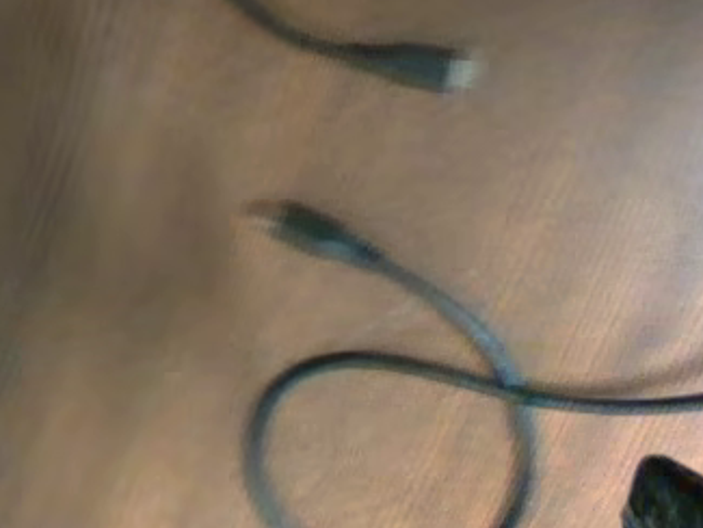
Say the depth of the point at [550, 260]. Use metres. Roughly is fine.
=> 0.27 m.
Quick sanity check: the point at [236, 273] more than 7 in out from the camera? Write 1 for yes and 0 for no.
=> 1
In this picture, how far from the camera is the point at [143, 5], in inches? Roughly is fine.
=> 11 in.
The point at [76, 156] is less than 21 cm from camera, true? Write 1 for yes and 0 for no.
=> 0
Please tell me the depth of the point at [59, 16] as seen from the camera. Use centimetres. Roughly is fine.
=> 30 cm.
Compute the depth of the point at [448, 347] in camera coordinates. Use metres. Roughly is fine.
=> 0.28 m.
